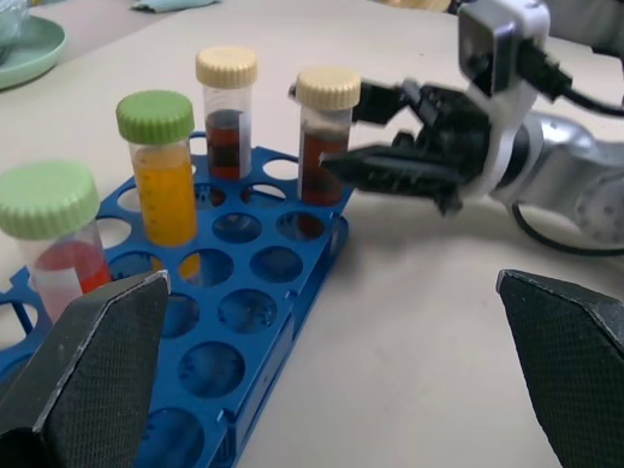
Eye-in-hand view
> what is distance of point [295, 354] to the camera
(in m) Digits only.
0.251
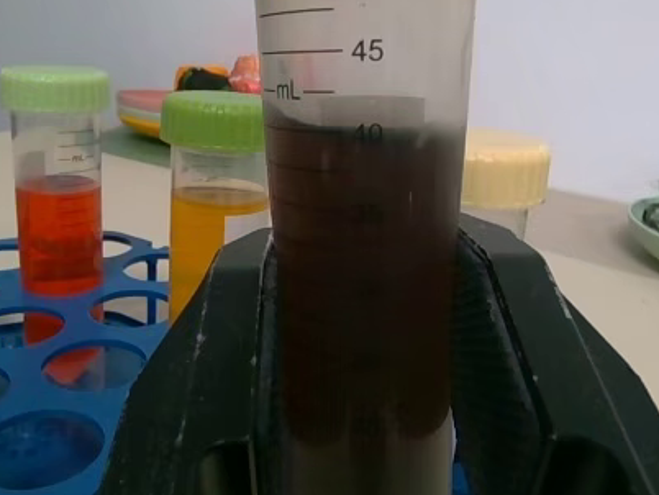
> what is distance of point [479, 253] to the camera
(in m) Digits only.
0.082
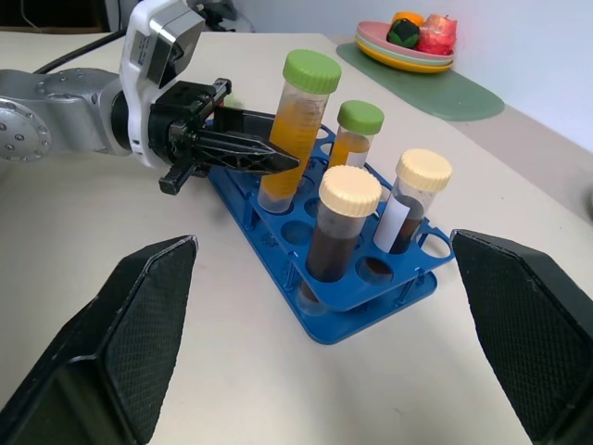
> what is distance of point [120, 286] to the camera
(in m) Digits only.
0.068
